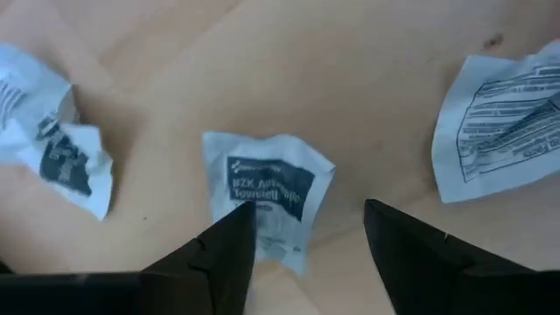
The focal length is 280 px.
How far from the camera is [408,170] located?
10.4 cm

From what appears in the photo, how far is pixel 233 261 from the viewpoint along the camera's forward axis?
0.243 feet

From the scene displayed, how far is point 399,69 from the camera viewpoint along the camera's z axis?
9.3 cm

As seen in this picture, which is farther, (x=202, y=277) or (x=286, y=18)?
(x=286, y=18)

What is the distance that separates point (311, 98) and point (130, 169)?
0.08m

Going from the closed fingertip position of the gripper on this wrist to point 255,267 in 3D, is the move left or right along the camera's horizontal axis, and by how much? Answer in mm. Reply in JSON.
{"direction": "left", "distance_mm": 22}

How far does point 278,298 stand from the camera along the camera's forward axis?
0.13 meters

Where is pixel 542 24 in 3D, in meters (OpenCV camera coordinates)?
(0.079, -0.041, 0.085)

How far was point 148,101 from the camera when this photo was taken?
0.338ft

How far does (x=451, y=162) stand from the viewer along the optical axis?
0.10 metres

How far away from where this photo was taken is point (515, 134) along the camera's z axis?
88 millimetres

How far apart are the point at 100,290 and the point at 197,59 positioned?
8.0 cm

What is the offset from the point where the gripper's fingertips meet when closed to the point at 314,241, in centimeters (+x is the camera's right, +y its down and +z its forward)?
(0.3, 1.4, 0.8)

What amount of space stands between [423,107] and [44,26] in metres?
0.13

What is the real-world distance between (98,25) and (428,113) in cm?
11.6

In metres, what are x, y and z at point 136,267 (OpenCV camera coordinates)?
(-0.067, 0.049, 0.130)

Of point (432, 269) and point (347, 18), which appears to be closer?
point (432, 269)

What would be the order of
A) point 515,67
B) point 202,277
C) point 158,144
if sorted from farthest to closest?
point 158,144, point 515,67, point 202,277

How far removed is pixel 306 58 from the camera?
0.09 metres

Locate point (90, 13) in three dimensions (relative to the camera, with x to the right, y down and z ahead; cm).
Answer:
(-6.4, -4.9, 9.4)

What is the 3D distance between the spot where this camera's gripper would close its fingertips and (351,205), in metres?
0.02

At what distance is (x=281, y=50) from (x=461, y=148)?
0.226 ft

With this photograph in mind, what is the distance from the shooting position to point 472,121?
3.62 inches

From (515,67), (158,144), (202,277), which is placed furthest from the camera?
(158,144)

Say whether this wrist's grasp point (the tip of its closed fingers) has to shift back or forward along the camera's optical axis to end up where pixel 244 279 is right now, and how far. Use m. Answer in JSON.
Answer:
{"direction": "back", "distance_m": 0.024}

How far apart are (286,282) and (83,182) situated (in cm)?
9.3
